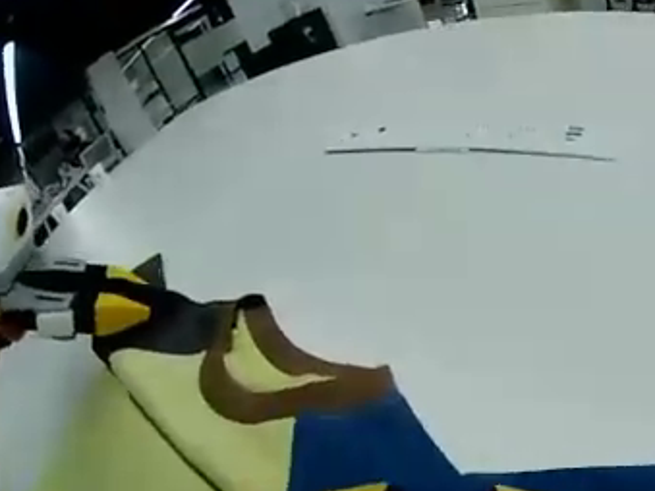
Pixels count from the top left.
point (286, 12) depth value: 259 cm
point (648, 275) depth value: 15 cm
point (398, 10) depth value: 267 cm
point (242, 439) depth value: 18 cm
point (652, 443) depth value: 10 cm
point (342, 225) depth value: 30 cm
